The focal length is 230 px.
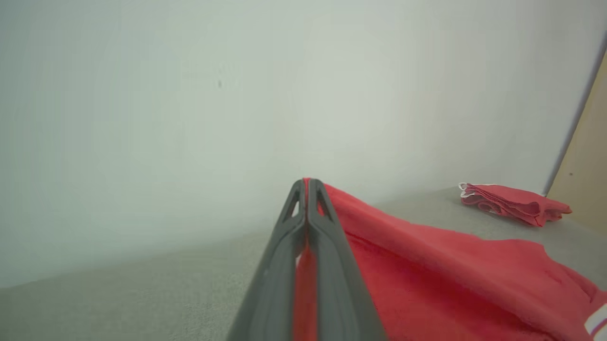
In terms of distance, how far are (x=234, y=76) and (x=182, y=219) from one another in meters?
0.318

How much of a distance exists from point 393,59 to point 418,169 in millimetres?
329

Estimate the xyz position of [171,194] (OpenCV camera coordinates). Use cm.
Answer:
(-27.1, 3.0, 46.2)

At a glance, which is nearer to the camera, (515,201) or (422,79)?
(515,201)

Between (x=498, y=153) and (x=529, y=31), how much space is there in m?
0.400

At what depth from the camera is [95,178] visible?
1.322ft

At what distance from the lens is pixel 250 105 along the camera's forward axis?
46.2 cm

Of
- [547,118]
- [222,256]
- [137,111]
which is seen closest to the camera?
[222,256]

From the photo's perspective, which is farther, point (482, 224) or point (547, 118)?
point (547, 118)

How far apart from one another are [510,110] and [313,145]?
2.443ft

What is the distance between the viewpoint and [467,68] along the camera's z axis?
638 millimetres

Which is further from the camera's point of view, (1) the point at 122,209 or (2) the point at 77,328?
(1) the point at 122,209

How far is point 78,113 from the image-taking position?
36.4 cm

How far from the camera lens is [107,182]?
1.354ft

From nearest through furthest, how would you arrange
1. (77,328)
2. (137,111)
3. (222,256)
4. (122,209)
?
(77,328)
(222,256)
(137,111)
(122,209)

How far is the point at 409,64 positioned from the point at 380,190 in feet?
1.115

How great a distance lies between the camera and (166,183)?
0.451 metres

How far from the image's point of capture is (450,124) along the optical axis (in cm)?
68.3

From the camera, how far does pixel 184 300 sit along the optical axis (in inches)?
10.47

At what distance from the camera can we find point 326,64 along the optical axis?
1.610 ft

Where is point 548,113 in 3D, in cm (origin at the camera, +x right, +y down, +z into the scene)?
(97.6, -26.5, 86.0)

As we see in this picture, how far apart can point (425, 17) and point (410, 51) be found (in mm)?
86

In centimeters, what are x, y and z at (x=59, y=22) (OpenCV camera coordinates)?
(-37.5, -24.2, 31.8)
